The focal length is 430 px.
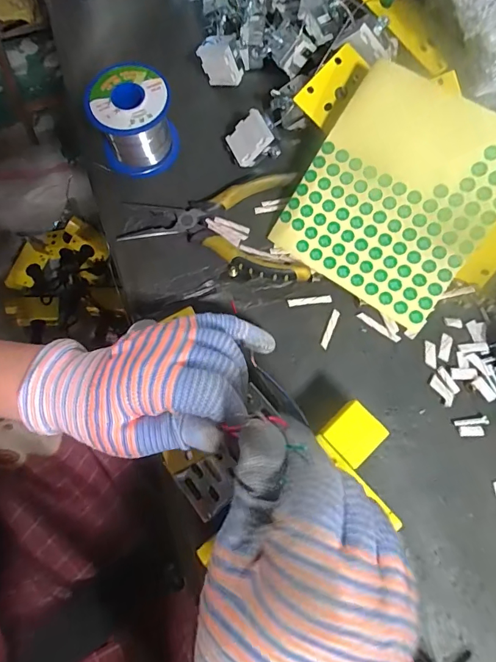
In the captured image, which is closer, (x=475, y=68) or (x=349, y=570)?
(x=349, y=570)

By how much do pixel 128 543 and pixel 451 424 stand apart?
0.267 m

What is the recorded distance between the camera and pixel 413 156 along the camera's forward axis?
0.989ft

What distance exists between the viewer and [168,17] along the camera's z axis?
391 mm

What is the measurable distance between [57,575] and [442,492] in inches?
10.57

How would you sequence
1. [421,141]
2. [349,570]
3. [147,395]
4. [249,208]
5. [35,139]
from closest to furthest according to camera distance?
[349,570], [147,395], [421,141], [249,208], [35,139]

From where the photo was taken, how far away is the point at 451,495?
0.316 meters

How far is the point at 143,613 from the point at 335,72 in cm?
43.3

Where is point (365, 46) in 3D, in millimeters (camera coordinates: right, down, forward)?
(90, -220, 306)

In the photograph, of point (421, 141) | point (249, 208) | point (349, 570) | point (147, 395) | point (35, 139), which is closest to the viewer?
point (349, 570)

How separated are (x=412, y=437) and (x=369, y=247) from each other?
0.135 metres

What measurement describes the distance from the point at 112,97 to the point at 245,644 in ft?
1.069

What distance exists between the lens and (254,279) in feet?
1.084

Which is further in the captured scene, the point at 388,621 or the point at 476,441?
the point at 476,441

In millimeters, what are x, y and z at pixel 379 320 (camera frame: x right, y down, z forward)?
(95, -12, 329)

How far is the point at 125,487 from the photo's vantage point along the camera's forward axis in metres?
0.404

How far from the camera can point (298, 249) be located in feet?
1.092

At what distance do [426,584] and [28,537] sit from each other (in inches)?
10.67

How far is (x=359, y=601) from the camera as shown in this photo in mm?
170

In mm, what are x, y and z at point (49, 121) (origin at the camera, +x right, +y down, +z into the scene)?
(-616, -649, 1180)

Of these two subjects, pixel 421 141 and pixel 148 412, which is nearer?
pixel 148 412

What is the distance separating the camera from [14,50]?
50.89 inches

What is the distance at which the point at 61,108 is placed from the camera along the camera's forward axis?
1109 millimetres
